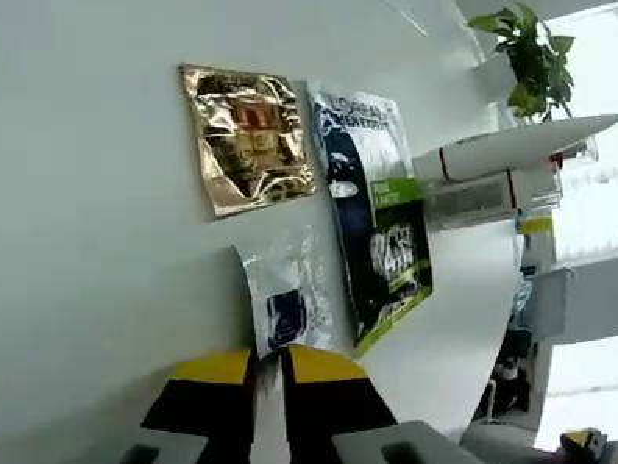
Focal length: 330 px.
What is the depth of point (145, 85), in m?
0.113
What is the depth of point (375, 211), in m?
0.188
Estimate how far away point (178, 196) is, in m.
0.115
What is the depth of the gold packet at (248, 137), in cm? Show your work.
Actual span ≈ 6.1 cm
Edge pixels: (233, 73), (265, 205)
Span in pixels = √((265 - 233)² + (205 - 73)²) = 136 px
Depth = focal length · actual span / span in pixels = 330 · 6.1 / 136 = 14.8 cm
